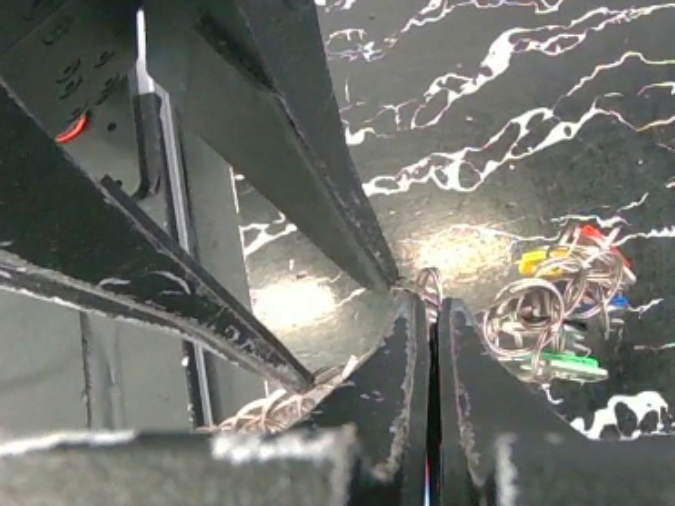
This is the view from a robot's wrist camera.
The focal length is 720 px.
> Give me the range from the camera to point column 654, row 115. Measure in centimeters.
37.3
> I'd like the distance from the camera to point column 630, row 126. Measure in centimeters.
37.5
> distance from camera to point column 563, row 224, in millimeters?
374
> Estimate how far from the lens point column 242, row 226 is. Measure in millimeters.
432
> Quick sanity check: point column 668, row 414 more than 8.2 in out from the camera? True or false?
true
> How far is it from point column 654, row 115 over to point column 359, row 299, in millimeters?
193
